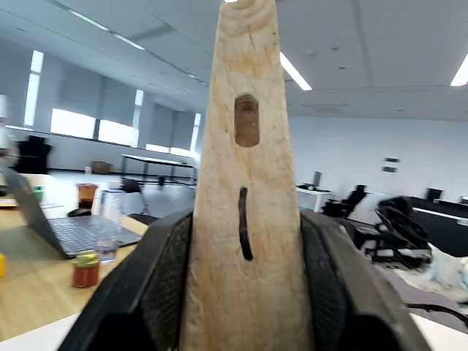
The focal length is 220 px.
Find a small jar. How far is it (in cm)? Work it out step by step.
Position in the image: (86, 263)
Edge pixels: (84, 287), (87, 251)
Size in pixels = sqrt((87 - 84)^2 + (287 - 251)^2) = 36 px
Real size ≈ 7.6 cm
Depth = focal length * real size / size in pixels = 220 * 7.6 / 36 = 46.4 cm
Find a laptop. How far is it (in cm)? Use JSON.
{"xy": [70, 235], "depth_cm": 66.3}
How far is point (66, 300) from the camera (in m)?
0.436
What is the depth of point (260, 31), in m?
0.105
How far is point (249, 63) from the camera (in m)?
0.098
